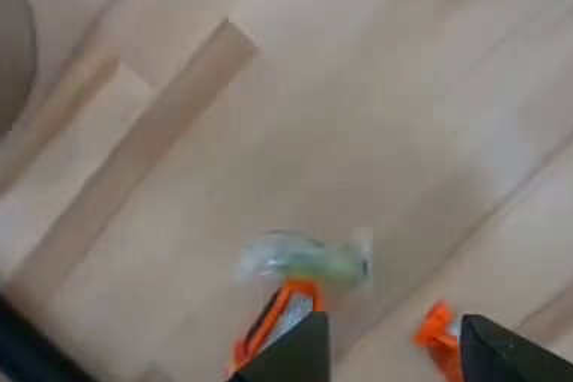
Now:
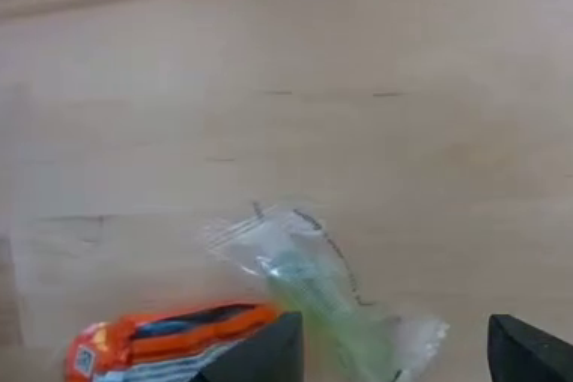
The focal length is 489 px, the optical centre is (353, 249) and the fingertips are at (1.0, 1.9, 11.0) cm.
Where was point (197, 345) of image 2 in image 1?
[273, 323]
